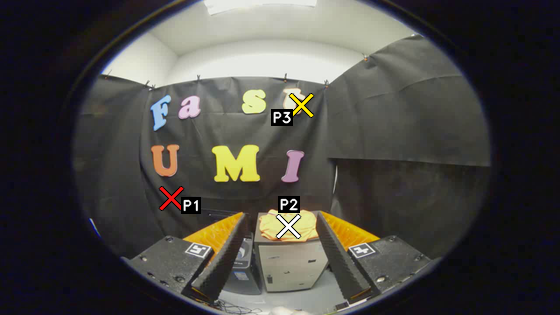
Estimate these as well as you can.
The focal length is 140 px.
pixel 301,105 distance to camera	110.8 cm
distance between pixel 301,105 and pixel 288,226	103.3 cm
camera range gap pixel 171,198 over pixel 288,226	35.6 cm
